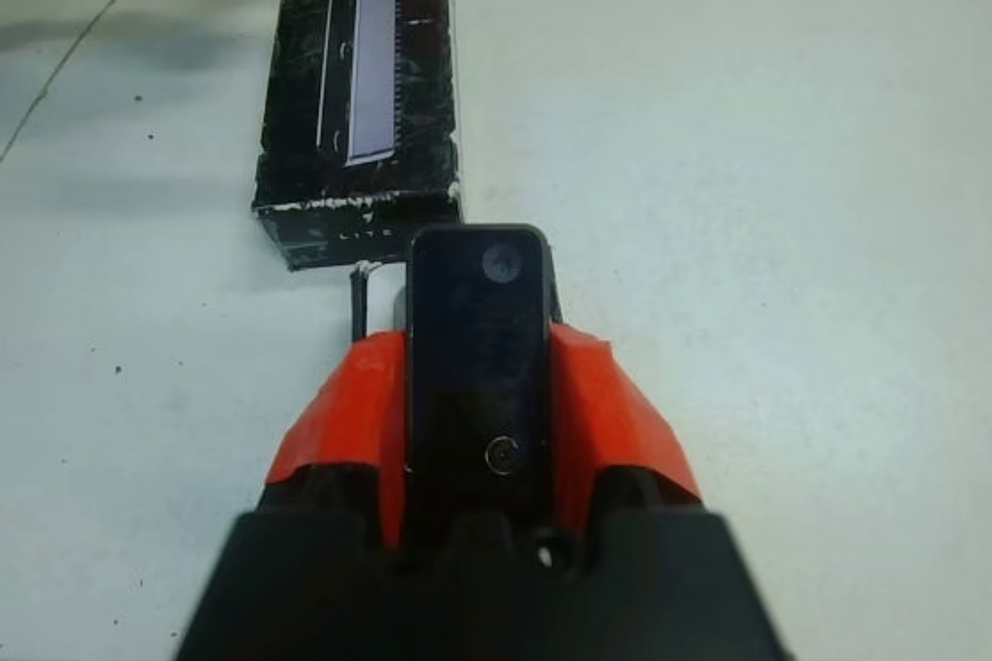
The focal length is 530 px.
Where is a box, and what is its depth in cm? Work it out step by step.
Pixel: (358, 168)
Opposite edges: (266, 105), (453, 96)
Size in the image = √((453 - 266)² + (105 - 96)²) = 187 px
Real size ≈ 5.3 cm
Depth = focal length × real size / size in the image = 530 × 5.3 / 187 = 15.0 cm
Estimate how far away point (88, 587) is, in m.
0.13
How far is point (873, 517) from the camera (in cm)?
11.9
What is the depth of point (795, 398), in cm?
13.1
